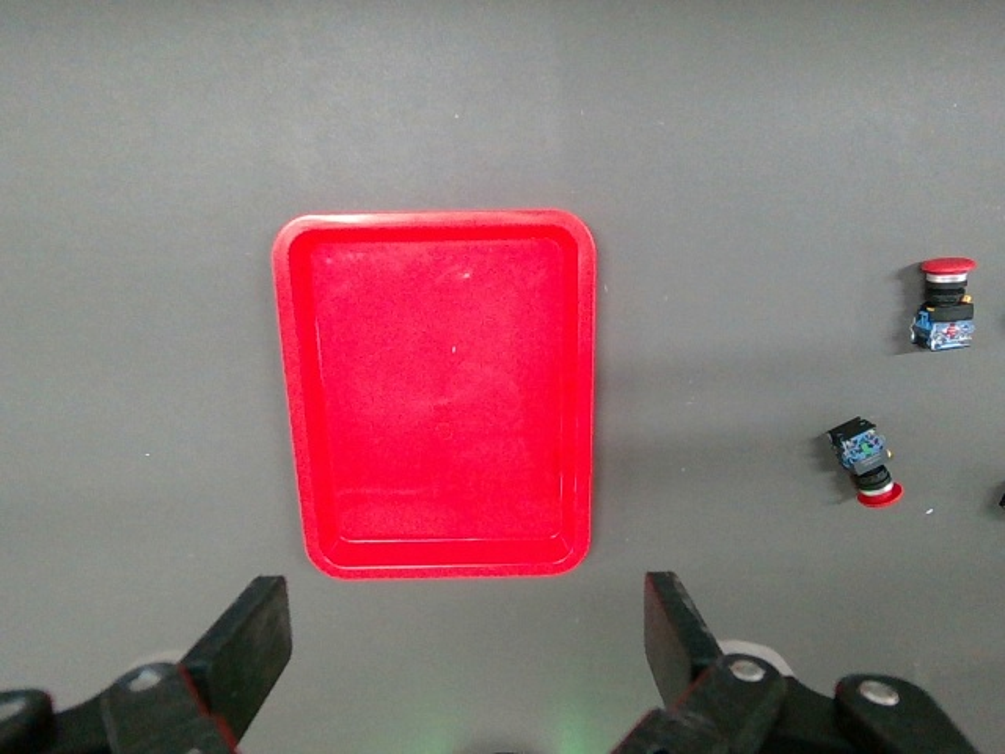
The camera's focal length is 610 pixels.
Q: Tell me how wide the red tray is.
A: 0.270 metres
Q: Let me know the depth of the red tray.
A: 0.556 metres
